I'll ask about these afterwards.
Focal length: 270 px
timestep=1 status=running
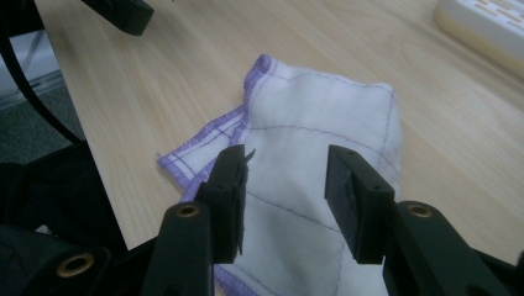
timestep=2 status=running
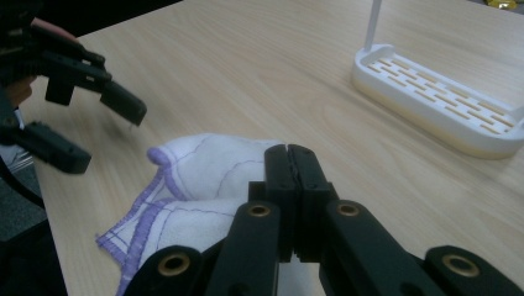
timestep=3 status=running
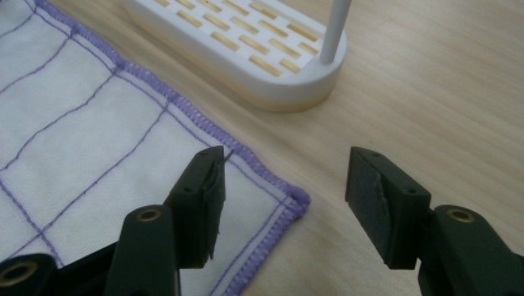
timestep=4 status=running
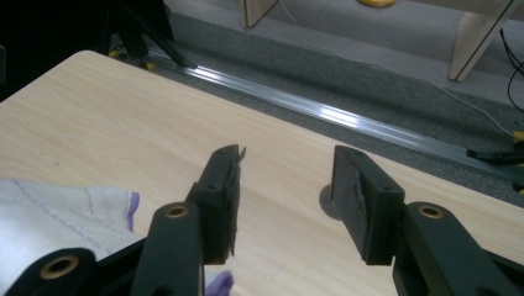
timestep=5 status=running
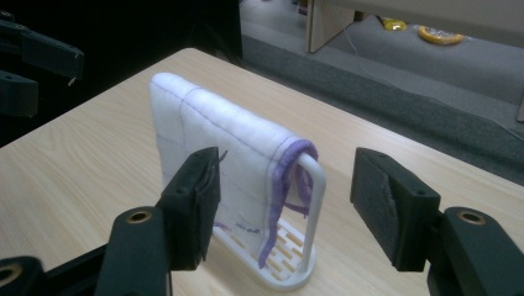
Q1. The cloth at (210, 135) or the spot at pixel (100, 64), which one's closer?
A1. the cloth at (210, 135)

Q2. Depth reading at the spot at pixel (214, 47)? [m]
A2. 1.551 m

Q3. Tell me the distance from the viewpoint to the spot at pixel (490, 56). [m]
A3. 1.632 m

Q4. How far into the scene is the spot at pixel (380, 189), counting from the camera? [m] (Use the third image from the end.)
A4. 0.077 m

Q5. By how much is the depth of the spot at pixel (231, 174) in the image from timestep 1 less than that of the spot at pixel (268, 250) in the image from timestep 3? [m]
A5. 0.042 m

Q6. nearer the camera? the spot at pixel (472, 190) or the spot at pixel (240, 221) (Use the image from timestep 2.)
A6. the spot at pixel (240, 221)

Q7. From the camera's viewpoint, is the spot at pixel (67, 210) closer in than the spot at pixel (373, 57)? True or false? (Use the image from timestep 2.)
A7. true

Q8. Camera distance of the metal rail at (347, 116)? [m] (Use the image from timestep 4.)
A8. 1.197 m

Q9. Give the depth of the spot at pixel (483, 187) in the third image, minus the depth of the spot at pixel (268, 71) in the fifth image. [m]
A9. -1.508 m

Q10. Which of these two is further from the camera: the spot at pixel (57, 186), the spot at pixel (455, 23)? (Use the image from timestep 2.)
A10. the spot at pixel (455, 23)

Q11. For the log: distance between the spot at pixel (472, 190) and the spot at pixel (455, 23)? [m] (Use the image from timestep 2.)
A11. 0.282 m

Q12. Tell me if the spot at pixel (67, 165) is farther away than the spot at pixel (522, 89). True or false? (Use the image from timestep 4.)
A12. false

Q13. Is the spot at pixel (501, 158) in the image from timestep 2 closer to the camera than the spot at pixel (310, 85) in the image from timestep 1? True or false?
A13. false

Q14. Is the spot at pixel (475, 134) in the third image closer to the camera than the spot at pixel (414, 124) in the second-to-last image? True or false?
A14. true

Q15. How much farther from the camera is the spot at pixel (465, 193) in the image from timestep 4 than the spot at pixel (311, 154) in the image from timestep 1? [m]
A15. 0.169 m

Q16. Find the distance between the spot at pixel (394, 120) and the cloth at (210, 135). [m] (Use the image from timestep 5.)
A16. 1.329 m

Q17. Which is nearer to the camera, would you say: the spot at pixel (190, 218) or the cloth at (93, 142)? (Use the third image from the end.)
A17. the spot at pixel (190, 218)

